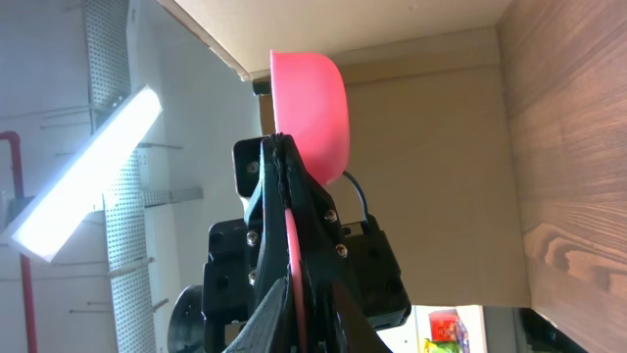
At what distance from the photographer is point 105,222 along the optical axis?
2129mm

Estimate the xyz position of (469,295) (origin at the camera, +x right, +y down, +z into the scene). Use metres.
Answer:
(0.455, 0.340, 0.899)

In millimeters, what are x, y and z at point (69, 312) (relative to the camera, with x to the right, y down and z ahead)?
(-1681, 948, 2192)

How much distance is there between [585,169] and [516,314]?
1928 millimetres

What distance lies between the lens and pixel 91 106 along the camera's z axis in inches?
82.82

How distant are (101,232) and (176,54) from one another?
162.4 cm

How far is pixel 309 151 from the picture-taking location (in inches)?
5.40

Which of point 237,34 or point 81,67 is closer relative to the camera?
point 237,34

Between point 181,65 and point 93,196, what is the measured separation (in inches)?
59.13

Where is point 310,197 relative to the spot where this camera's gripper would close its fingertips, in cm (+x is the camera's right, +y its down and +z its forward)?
(0.0, -2.7, 2.1)

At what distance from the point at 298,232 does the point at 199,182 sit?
9.281ft

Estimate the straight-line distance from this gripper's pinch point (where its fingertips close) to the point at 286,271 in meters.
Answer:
0.024

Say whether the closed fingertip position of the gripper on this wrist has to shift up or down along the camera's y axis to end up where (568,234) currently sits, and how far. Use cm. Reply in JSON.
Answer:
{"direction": "down", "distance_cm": 8.4}

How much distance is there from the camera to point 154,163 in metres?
2.618

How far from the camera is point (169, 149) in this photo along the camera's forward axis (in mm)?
2821

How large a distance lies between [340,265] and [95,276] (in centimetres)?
258.4

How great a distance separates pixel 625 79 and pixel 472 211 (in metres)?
0.503

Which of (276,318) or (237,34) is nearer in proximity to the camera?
(276,318)

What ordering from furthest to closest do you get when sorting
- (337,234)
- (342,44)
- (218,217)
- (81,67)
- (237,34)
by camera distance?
(218,217)
(81,67)
(342,44)
(237,34)
(337,234)

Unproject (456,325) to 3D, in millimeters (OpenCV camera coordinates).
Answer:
(1071, 1090, 2311)

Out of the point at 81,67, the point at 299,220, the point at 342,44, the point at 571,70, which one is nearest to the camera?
the point at 299,220

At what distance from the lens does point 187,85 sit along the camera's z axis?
2.783 meters

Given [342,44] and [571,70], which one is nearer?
[571,70]

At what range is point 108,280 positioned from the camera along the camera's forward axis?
2125 mm

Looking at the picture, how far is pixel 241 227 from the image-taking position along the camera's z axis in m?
0.182

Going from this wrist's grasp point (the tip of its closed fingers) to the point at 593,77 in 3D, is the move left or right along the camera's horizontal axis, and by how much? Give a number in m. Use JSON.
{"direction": "right", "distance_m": 0.470}

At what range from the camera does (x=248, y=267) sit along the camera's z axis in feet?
0.546
